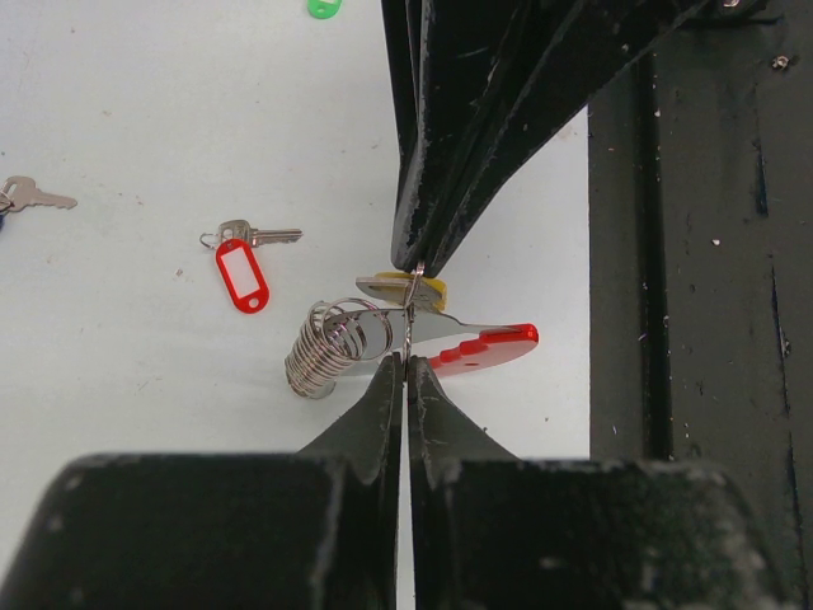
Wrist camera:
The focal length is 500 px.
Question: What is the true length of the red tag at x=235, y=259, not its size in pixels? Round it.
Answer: 2 in

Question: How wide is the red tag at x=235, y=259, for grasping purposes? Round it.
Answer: 1 in

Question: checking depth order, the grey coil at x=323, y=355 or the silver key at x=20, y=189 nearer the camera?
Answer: The grey coil

